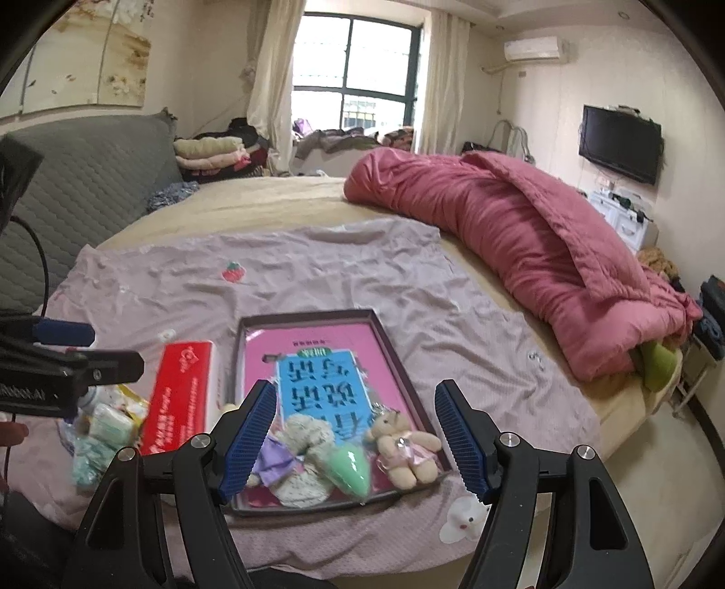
In camera coordinates, the surface at <300, 145> has a depth of 2546 millimetres.
Measured point to point, the crumpled pink duvet near <535, 236> and the surface at <166, 255> are 951 millimetres apart.
The surface at <300, 145> and the surface at <152, 286> sit about 2621 millimetres from each other.
Relative to the camera, the crumpled pink duvet near <535, 236> sits at a depth of 545 millimetres.
The real-world distance between the surface at <304, 494> and the surface at <435, 320> is approximately 373 millimetres.
